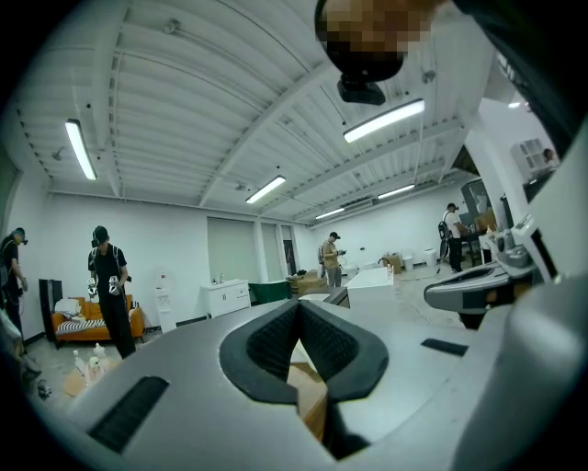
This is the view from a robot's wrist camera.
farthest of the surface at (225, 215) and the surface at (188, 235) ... The surface at (225, 215).
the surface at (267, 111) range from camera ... 126 centimeters.
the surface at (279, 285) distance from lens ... 366 centimeters.
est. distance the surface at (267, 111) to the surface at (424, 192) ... 533 centimeters.
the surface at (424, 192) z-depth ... 373 centimeters.
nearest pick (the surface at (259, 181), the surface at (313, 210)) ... The surface at (259, 181).
